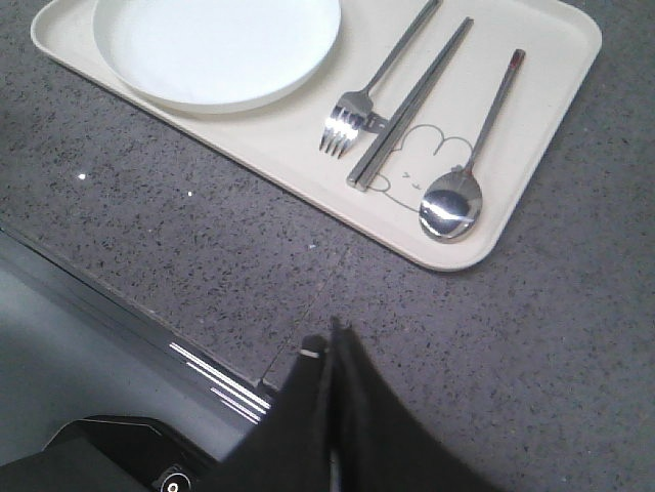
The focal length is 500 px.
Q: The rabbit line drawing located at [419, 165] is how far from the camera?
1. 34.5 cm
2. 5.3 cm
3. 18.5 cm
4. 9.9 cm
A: 1
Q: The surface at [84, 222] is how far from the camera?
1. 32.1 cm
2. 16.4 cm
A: 1
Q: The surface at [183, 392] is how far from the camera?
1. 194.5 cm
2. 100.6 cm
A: 2
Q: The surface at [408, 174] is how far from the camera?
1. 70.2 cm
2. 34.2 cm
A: 2
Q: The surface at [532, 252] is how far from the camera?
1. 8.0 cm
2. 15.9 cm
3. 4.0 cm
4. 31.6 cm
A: 4
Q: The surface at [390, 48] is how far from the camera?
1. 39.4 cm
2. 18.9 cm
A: 1
